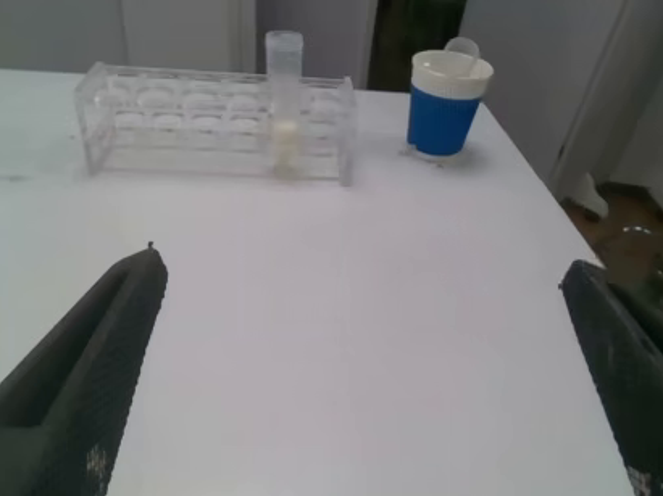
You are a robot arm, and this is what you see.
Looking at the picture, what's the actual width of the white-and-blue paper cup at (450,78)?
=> It's about 61 mm across.
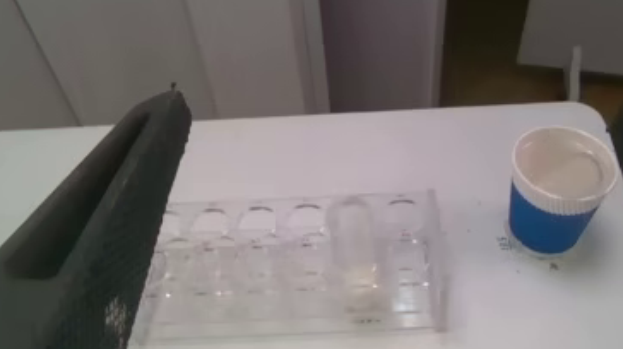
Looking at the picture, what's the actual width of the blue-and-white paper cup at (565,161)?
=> It's about 65 mm across.
